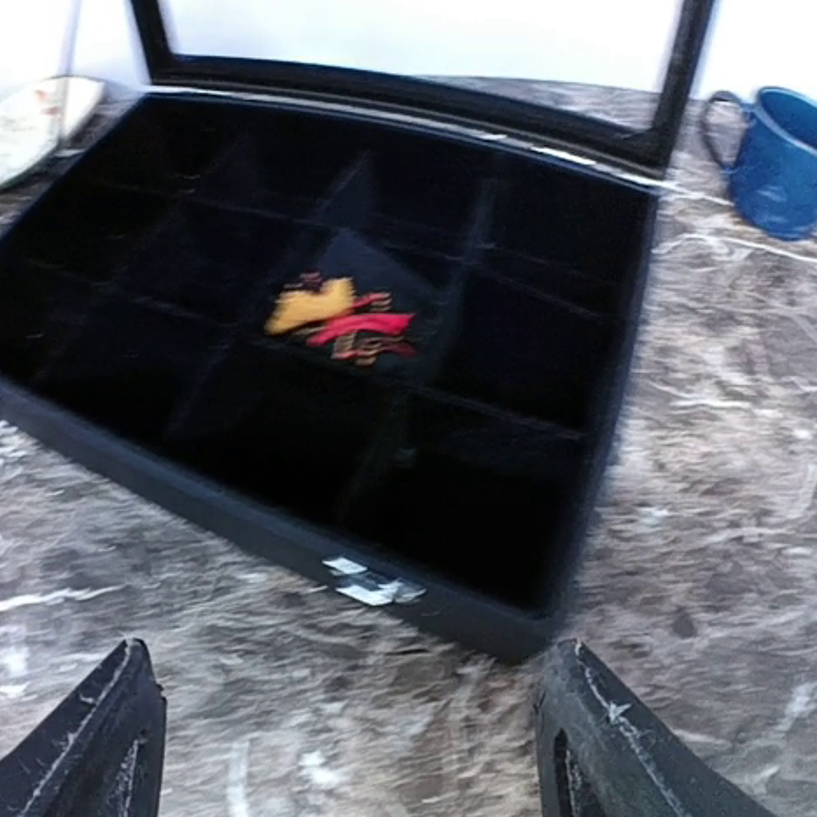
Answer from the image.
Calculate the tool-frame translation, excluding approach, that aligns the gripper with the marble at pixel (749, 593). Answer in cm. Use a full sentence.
The alignment correction needed for the marble at pixel (749, 593) in the gripper's frame is 19.7 cm to the right and 9.4 cm down.
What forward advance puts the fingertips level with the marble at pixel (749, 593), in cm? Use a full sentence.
The along-axis distance from the fingertips to the marble at pixel (749, 593) works out to 11.7 cm.
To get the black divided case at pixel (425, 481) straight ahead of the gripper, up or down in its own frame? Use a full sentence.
In the gripper frame, the vertical direction toward the black divided case at pixel (425, 481) is down.
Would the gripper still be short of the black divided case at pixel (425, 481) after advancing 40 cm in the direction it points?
No
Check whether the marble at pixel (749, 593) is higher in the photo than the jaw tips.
Yes.
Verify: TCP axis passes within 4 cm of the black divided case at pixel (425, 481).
No
